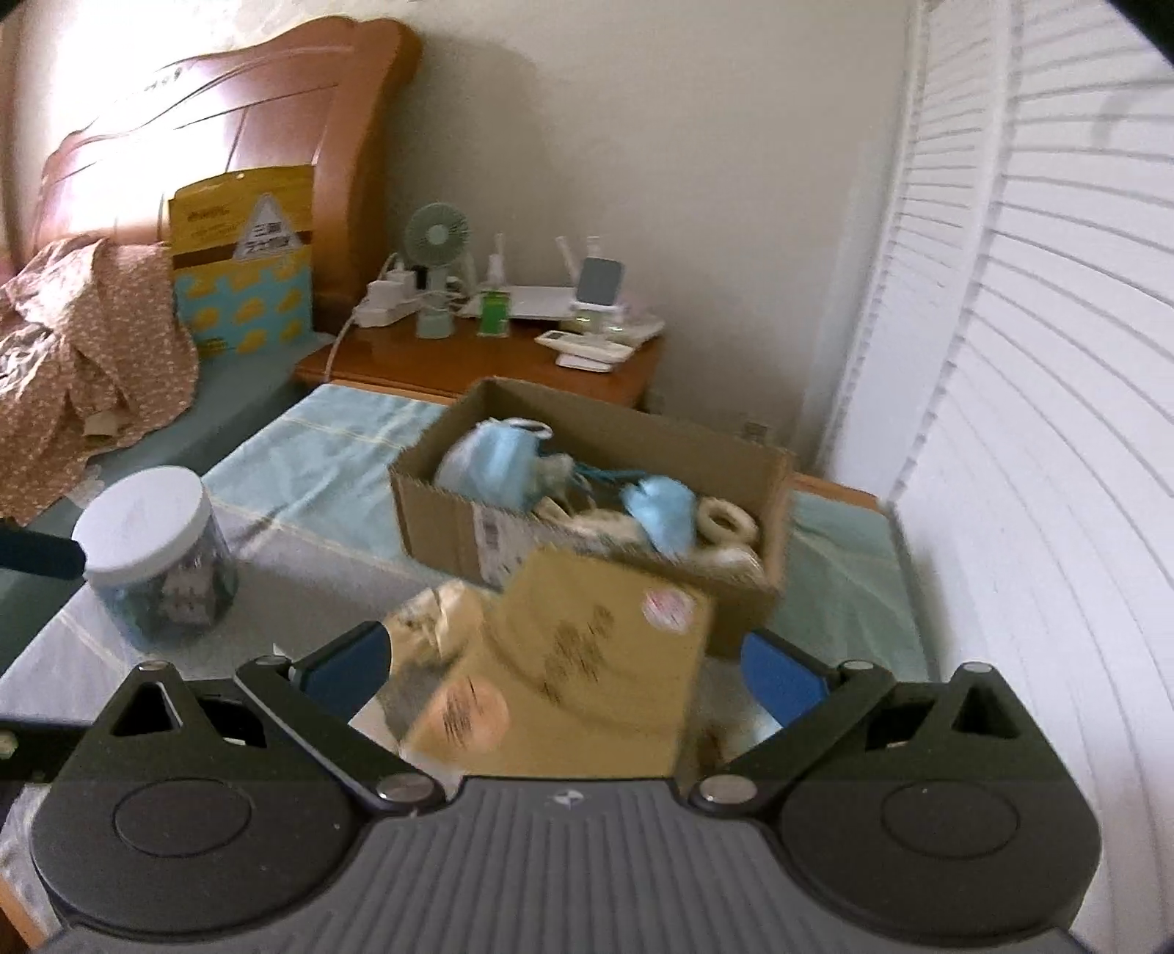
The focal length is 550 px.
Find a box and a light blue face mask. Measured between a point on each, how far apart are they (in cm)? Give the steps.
Box: at (577, 680), depth ≈ 20.9 cm
Light blue face mask: at (486, 465), depth ≈ 32.9 cm
Offset in the image plane ≈ 10.6 cm
Depth offset = 32.9 - 20.9 = 12.0 cm
Total distance = √(offset in the image plane² + depth offset²) = √(10.6² + 12.0²) = 16.0 cm
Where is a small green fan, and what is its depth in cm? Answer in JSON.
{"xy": [438, 230], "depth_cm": 73.5}
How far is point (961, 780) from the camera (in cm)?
5.0
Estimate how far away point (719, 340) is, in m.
0.933
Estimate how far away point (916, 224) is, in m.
0.565
